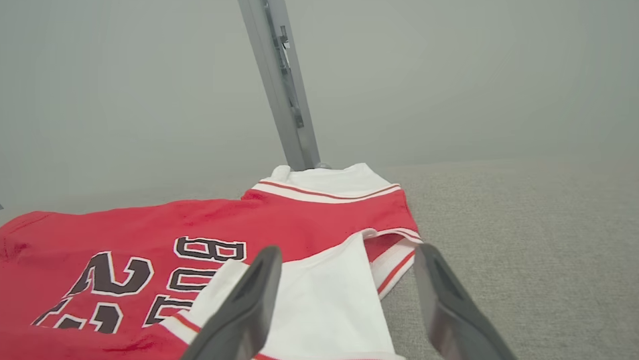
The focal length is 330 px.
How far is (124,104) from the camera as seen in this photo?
0.768 m

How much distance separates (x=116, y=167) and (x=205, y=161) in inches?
10.12

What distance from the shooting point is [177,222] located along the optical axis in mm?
341

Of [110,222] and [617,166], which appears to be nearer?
[617,166]

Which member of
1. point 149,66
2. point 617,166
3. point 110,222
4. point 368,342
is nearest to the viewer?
point 368,342

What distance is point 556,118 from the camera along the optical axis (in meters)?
0.571

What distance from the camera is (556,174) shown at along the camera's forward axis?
1.014 feet

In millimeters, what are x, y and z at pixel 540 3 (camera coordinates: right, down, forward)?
(332, -266, 504)

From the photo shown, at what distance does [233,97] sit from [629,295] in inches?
26.69

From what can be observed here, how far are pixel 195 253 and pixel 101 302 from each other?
7.4 centimetres

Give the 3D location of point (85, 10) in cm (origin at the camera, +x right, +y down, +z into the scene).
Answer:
(-43.9, -31.6, 68.1)

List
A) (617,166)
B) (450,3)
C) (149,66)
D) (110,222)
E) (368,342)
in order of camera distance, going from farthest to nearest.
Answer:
(149,66)
(450,3)
(110,222)
(617,166)
(368,342)

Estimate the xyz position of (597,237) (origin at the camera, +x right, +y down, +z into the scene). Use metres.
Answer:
(0.201, 0.040, 0.219)

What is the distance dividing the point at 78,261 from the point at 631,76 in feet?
2.595

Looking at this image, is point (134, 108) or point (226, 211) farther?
point (134, 108)

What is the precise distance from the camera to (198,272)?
10.30 inches

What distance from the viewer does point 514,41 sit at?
1.759ft

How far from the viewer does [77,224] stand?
1.228 ft

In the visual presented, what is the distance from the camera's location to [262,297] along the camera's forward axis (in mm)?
82

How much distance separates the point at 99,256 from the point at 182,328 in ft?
0.449

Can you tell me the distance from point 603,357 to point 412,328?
0.321 ft

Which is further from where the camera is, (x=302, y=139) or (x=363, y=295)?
(x=302, y=139)

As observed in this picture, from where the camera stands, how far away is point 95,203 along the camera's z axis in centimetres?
46.8
